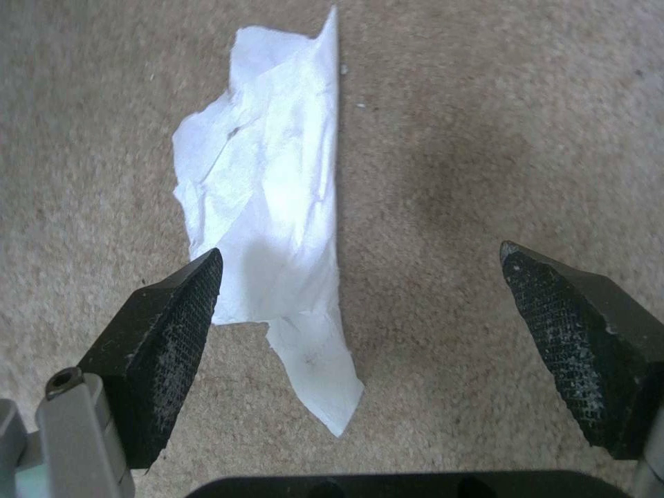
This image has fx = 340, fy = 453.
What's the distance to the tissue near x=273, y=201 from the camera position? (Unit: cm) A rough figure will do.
Estimated at 15 centimetres.

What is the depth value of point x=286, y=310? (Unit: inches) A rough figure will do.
Roughly 6 inches from the viewpoint.

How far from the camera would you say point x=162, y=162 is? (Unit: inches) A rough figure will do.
It's roughly 6 inches from the lens.

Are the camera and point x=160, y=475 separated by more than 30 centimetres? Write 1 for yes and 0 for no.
0

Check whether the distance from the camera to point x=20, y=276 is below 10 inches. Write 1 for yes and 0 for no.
1

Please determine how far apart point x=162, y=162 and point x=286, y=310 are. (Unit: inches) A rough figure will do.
Looks like 3 inches.

